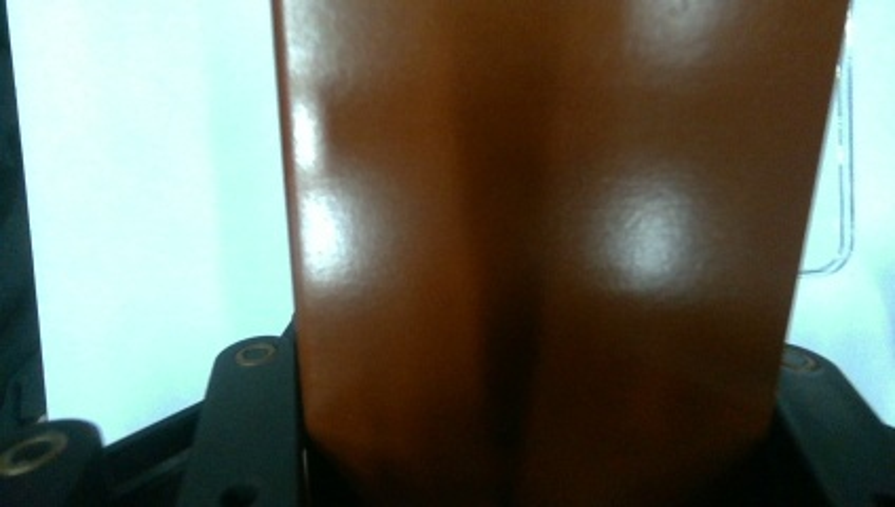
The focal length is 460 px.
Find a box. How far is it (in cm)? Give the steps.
Location: (549, 243)
Opposite edges: (292, 253), (801, 253)
Apparent span = 801 − 292 = 509 px
True span ≈ 6.3 cm
Distance from the camera = focal length × true span / apparent span = 460 × 6.3 / 509 = 5.7 cm
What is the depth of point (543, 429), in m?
0.063
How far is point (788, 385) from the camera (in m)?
0.067
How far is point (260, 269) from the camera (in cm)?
21.8
